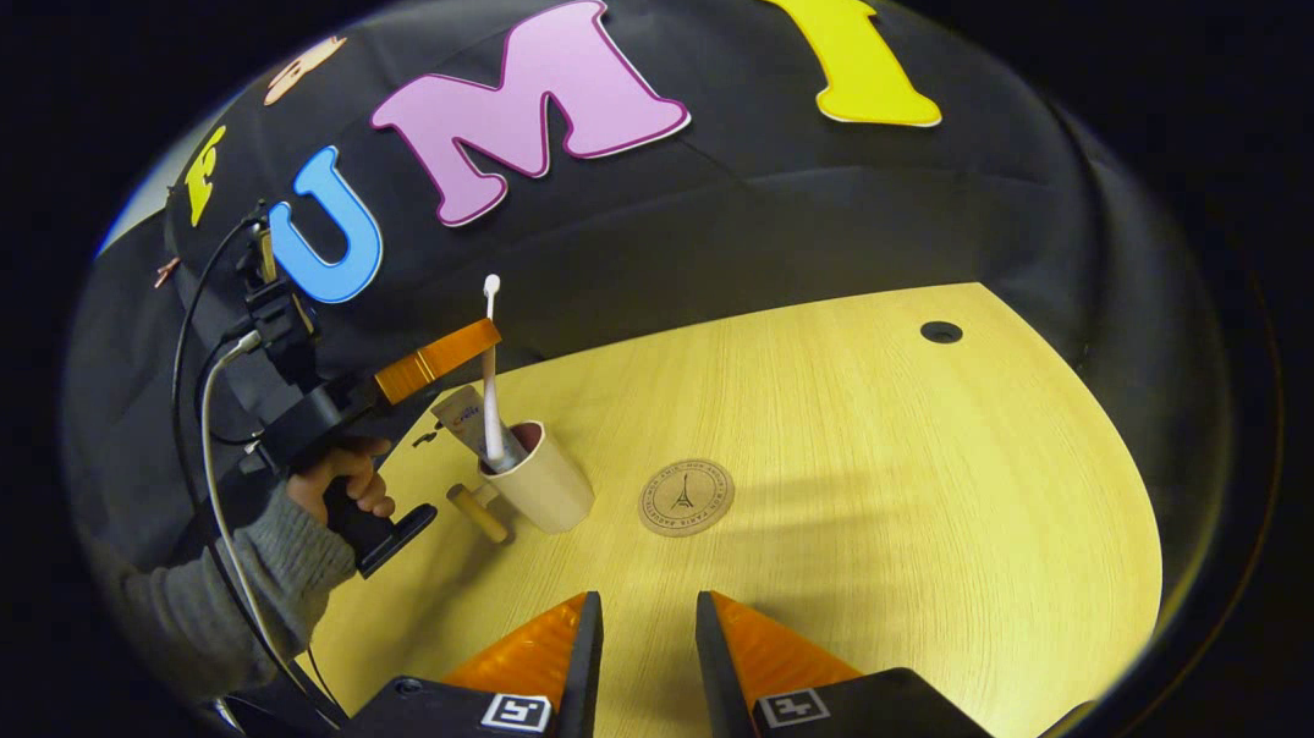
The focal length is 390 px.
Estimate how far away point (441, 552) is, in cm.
41.8
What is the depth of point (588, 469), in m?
0.437
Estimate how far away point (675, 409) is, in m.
0.461
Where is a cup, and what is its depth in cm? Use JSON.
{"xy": [543, 485], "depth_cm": 34.2}
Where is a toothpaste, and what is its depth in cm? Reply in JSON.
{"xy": [461, 408], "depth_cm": 32.1}
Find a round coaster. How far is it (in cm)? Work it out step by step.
Location: (690, 491)
Edge pixels: (641, 512), (732, 482)
Size in the image = sqrt((732 - 641)^2 + (512 - 482)^2) = 96 px
Physical size ≈ 8.9 cm
Depth = focal length * physical size / size in the image = 390 * 8.9 / 96 = 36.2 cm
